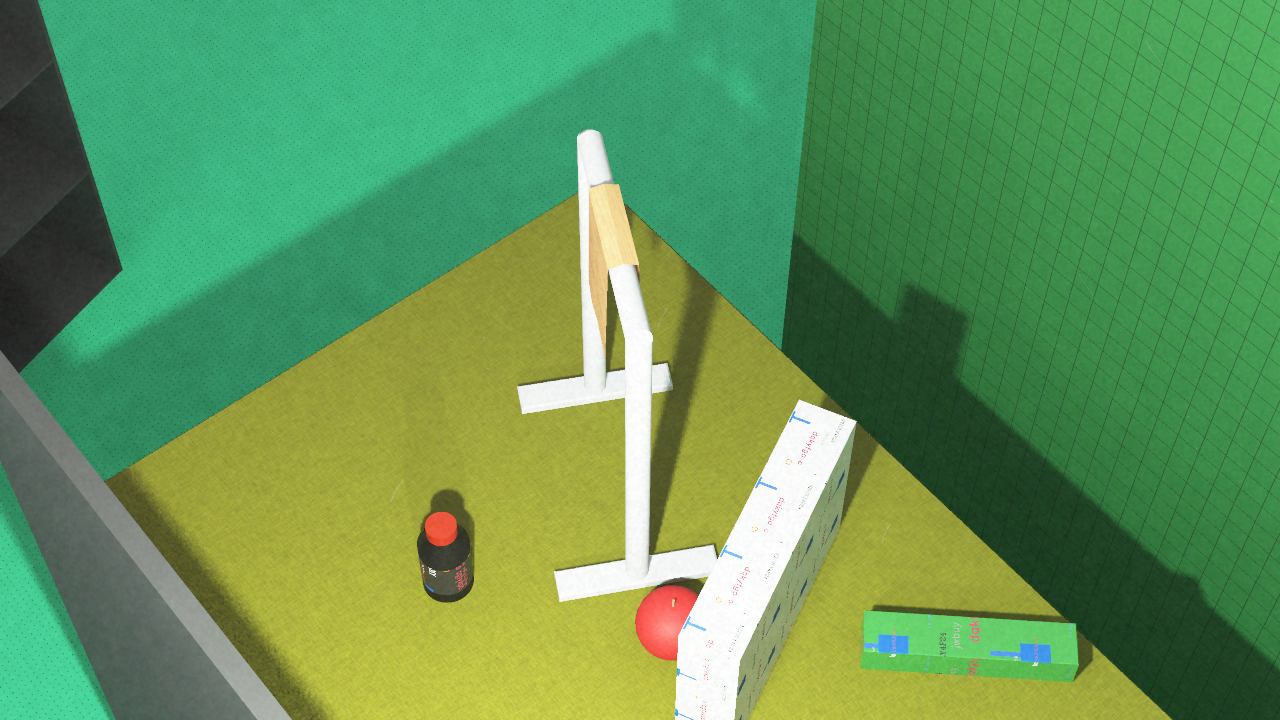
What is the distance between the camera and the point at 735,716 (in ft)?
6.107

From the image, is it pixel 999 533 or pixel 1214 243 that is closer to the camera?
pixel 1214 243

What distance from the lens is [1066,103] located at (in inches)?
84.43

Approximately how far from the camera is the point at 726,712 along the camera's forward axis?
1857mm

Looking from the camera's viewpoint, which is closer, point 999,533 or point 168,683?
point 168,683

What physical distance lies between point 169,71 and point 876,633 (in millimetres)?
1904

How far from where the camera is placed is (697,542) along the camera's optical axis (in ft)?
6.757

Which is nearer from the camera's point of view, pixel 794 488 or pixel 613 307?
pixel 794 488

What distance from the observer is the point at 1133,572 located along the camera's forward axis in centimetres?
252.6

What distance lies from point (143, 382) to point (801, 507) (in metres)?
1.467

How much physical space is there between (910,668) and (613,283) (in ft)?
1.660

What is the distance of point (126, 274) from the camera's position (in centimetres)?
315.3

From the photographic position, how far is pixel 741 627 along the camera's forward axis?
178.8 centimetres

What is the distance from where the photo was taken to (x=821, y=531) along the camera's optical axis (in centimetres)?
195.8

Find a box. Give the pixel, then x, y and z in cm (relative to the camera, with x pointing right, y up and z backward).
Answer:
[969, 646], at (31.1, -27.0, -195.1)

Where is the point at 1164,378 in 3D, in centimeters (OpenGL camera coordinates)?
(57.4, -2.0, -226.2)

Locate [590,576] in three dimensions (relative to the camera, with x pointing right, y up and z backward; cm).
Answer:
(-4.8, -21.2, -202.2)

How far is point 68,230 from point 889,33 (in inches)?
56.01
